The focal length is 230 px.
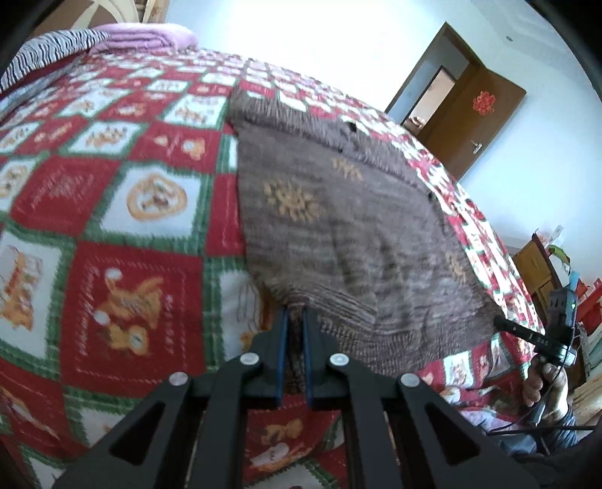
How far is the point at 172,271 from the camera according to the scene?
13.4 centimetres

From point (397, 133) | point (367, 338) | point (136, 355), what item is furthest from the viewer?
point (397, 133)

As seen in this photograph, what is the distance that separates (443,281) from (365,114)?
85.3 cm

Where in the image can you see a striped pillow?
(49,49)

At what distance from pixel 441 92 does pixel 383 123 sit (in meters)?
4.162

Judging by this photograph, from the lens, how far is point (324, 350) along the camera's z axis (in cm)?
8.7

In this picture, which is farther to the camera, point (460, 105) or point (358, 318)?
point (460, 105)

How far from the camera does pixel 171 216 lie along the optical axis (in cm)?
15.3

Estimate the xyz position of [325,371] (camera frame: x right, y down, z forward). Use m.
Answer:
(0.011, 0.042, 0.075)

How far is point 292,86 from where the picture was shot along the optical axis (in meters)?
0.628

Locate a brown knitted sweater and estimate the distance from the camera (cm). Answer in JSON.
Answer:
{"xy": [338, 233], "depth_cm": 21.0}

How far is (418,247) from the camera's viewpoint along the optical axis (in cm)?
27.1

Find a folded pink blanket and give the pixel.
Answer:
(147, 36)

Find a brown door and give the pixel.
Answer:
(474,120)

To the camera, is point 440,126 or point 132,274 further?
point 440,126

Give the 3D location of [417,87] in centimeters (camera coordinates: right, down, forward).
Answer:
(231.2, -315.6, 297.2)

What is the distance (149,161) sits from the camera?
0.563 ft

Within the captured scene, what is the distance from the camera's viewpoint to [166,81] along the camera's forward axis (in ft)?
1.047

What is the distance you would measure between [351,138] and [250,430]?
1.577 ft

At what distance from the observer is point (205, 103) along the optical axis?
0.971 ft

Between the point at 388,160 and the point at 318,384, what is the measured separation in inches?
18.79
